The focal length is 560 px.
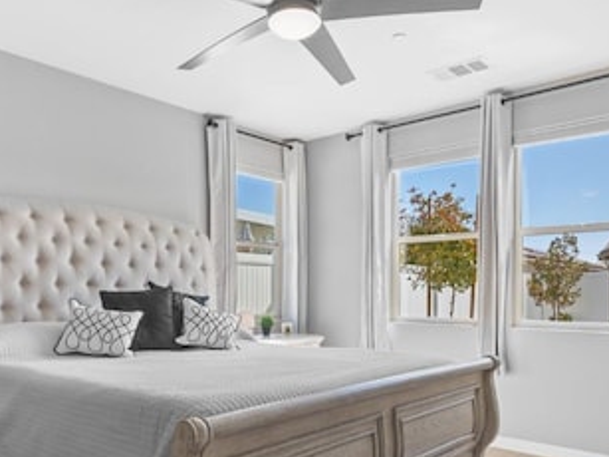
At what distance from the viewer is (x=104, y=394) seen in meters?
1.80

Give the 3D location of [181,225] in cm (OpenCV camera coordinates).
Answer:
(-97, -1, 441)

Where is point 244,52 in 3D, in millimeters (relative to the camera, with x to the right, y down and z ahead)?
(-387, -1095, 3739)

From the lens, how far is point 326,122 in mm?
5314

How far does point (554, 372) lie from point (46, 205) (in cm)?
377

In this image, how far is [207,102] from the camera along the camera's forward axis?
183 inches

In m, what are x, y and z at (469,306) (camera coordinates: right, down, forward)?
(1.42, 0.70, 4.89)

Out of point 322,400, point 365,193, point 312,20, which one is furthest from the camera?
point 365,193

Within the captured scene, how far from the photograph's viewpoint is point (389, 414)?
225cm

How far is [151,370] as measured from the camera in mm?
2332

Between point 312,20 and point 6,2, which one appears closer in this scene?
point 312,20

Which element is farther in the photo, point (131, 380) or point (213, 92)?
point (213, 92)

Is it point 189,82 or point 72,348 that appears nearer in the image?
point 72,348

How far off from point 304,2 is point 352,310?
3449mm

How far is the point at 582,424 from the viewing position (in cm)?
399

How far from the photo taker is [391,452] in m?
2.23

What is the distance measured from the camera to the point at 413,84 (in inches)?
173

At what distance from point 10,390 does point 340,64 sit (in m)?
2.21

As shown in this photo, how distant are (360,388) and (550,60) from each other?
9.68 ft

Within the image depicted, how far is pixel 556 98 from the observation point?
437cm

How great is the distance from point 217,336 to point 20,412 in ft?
4.48

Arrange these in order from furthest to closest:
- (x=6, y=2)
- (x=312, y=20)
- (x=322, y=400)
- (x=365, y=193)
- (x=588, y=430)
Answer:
(x=365, y=193) > (x=588, y=430) > (x=6, y=2) > (x=312, y=20) > (x=322, y=400)

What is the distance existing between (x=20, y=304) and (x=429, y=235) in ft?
11.2
